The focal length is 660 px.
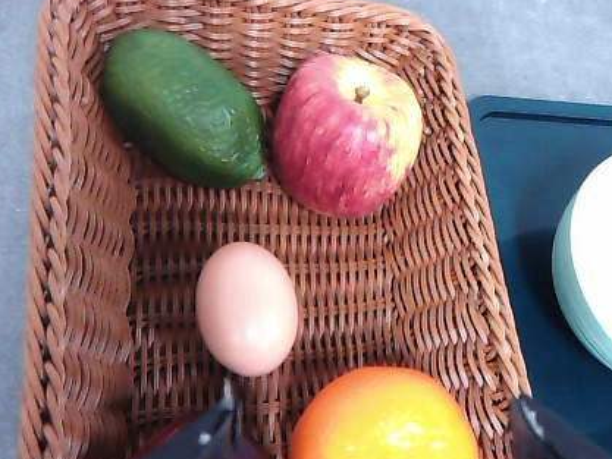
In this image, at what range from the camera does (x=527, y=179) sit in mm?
410

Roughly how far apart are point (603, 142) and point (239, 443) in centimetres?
32.8

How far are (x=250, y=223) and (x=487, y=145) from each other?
0.165 m

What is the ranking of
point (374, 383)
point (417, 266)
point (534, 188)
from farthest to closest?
point (534, 188)
point (417, 266)
point (374, 383)

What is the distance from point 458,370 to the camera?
30.4cm

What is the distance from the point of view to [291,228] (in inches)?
13.71

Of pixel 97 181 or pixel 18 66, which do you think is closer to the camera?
pixel 97 181

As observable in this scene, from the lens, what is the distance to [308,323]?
0.329 meters

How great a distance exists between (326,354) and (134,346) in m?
0.088

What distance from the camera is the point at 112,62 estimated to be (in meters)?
0.309

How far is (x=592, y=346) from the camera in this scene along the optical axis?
1.103 ft

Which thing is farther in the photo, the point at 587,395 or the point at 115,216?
the point at 587,395

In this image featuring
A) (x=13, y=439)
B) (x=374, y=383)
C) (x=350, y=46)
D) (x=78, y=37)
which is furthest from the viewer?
(x=350, y=46)

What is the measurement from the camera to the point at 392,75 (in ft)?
1.063

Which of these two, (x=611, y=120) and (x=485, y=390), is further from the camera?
(x=611, y=120)

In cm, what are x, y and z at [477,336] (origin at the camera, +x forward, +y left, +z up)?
(30.0, -7.9, -5.0)

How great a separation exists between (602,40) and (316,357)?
1.105ft

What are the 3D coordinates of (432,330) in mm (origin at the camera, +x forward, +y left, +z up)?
(321, -62, -50)

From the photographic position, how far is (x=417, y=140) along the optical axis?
31.4cm

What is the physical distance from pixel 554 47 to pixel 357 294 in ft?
0.838

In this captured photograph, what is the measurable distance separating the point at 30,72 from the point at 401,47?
19.1 cm

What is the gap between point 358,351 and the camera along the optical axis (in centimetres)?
33.0

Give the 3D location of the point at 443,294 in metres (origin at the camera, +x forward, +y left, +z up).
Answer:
(0.320, -0.067, -0.032)
